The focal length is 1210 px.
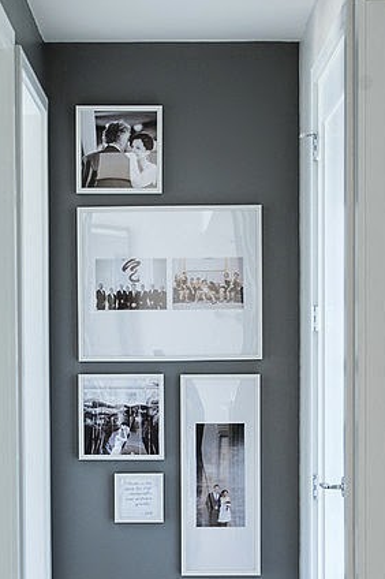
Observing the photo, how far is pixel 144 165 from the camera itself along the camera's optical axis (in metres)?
5.11

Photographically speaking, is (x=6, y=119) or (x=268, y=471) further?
(x=268, y=471)

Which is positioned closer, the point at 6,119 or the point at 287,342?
the point at 6,119

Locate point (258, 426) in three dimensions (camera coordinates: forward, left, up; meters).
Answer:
(5.07, -0.28, -0.58)

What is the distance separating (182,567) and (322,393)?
1.14 metres

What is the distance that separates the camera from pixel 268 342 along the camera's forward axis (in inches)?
201

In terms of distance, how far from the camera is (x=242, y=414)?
5072 mm

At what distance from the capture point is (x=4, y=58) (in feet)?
13.0

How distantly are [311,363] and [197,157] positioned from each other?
41.3 inches

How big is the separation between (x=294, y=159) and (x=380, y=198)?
176 cm

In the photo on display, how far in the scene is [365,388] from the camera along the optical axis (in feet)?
11.1

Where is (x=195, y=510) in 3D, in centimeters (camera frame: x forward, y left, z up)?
(504, -2, -93)

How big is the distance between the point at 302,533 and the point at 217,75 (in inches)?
76.2

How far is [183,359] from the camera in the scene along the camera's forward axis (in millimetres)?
5075

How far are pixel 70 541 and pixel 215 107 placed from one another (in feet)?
6.31

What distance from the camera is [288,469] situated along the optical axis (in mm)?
5086

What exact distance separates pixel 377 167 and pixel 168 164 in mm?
1831

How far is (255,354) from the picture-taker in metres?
5.07

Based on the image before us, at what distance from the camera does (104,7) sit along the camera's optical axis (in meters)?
4.60

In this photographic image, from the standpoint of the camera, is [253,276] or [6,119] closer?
[6,119]

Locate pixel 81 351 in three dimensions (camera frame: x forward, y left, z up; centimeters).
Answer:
(506, 47, -26)
